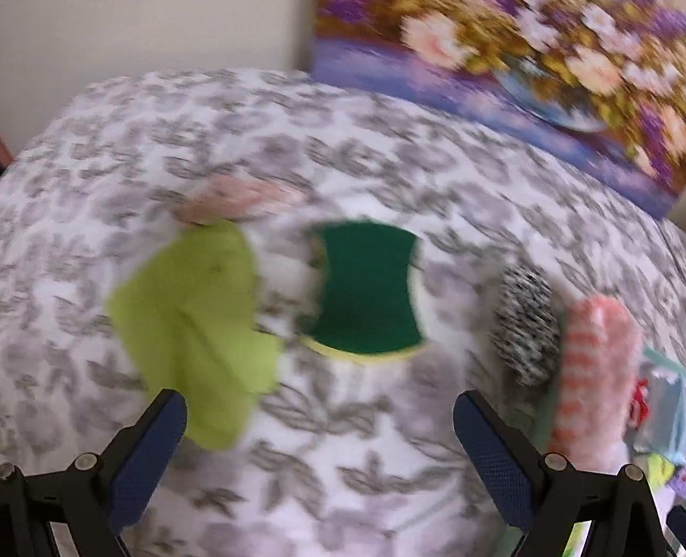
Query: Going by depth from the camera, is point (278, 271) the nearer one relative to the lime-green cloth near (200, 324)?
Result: Nope
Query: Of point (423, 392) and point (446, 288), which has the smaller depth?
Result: point (423, 392)
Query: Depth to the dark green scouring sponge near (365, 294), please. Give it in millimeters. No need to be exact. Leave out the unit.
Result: 212
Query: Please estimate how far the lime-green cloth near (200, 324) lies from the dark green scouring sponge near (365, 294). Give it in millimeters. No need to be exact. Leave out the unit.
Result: 115
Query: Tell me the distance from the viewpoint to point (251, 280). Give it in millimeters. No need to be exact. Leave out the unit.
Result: 237
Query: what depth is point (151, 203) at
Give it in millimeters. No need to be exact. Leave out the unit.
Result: 276
